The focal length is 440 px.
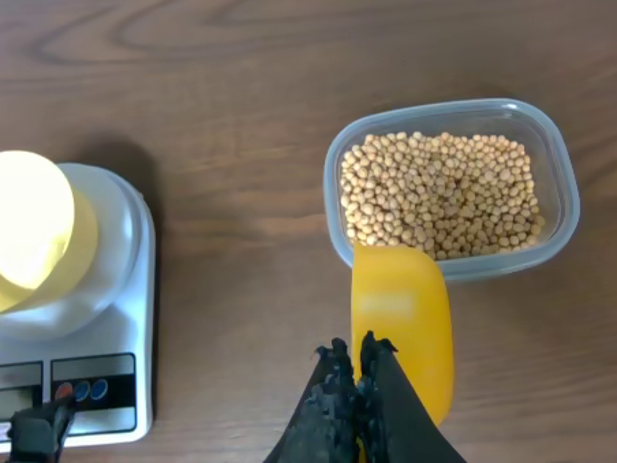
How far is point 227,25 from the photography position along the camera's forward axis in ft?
1.46

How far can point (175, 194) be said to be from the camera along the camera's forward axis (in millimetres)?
397

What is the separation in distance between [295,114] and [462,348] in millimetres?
244

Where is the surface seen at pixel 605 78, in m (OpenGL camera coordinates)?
(0.259, 0.134, -0.363)

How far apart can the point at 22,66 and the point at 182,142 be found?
21.0 centimetres

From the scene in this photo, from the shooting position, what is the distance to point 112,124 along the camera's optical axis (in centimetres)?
43.2

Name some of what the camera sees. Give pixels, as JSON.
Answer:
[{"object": "yellow scoop", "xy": [402, 310]}]

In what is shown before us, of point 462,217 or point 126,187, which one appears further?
point 126,187

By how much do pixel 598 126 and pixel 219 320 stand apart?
351 millimetres

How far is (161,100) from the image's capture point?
43.1 cm

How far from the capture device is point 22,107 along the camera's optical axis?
458 mm

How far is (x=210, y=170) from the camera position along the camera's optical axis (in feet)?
1.31

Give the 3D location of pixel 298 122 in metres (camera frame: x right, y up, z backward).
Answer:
(-0.008, 0.098, -0.398)

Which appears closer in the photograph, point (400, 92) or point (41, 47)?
point (400, 92)

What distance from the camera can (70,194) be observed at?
1.026 feet

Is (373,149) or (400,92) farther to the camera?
(400,92)

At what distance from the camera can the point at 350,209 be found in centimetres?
29.2

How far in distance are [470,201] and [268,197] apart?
166 millimetres
